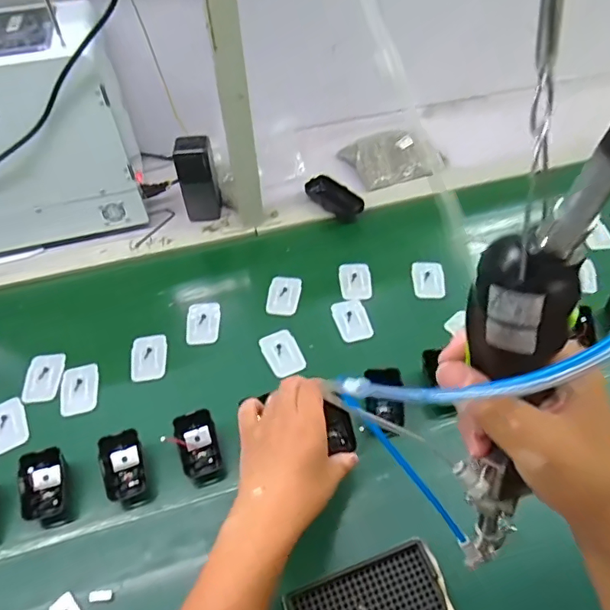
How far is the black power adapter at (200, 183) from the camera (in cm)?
78.7
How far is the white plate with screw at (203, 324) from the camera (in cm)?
68.5
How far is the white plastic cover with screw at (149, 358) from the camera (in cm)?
65.0
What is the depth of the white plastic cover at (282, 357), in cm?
64.6
